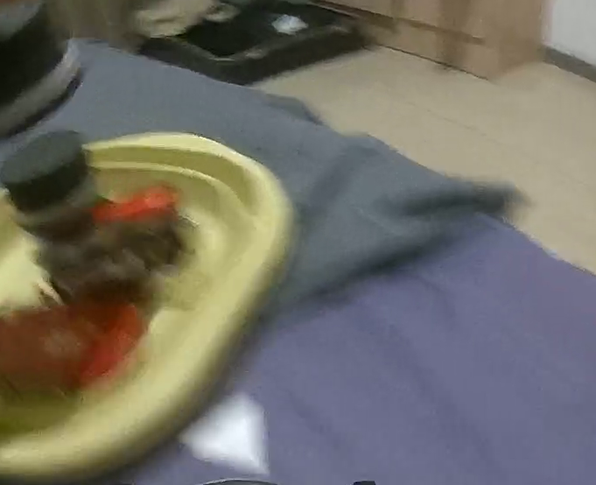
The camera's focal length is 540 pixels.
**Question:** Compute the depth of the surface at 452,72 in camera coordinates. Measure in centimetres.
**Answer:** 178.7 cm

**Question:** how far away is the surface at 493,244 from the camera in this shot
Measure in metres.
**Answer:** 0.364 m

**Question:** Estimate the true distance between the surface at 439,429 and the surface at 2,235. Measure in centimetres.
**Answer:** 37.4 cm

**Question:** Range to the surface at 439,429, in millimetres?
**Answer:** 262 mm

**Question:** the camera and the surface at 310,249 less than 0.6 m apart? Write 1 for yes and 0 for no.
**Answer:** 1

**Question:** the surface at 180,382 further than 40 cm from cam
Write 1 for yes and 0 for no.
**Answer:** 0

